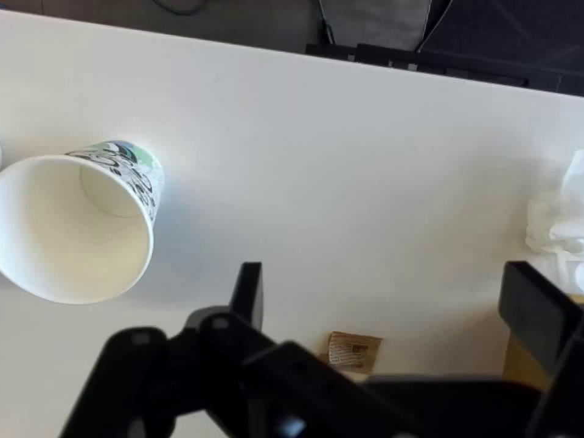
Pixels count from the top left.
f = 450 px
[request] Nearer to camera: pixel x=482, y=241, or pixel x=495, y=53?
[reply] Pixel x=482, y=241.
[request] i need the depth for pixel x=345, y=65
[reply] About 33.9cm.
[request] What's the length of the vector from pixel x=170, y=37 to pixel x=345, y=65?
[reply] About 12.9cm.
[request] depth of pixel x=170, y=37
[reply] About 32.2cm.
[request] Guess how far pixel x=107, y=79 is from the lens.
[reply] About 32.9cm.
